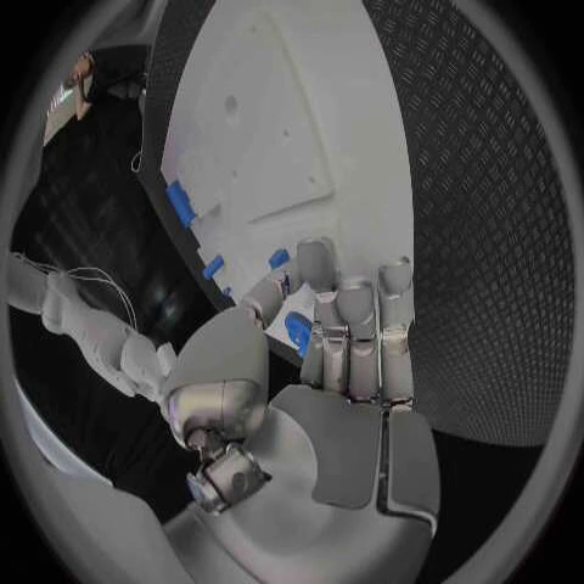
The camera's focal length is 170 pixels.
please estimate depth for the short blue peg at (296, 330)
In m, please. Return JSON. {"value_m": 0.230}
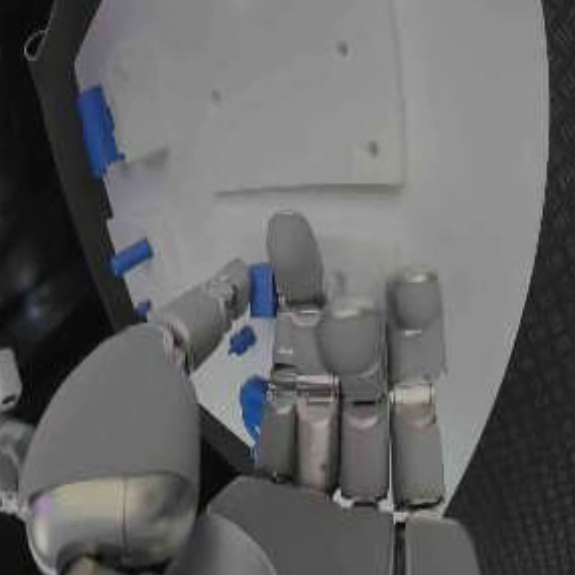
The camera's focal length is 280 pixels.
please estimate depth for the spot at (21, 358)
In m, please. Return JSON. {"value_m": 0.541}
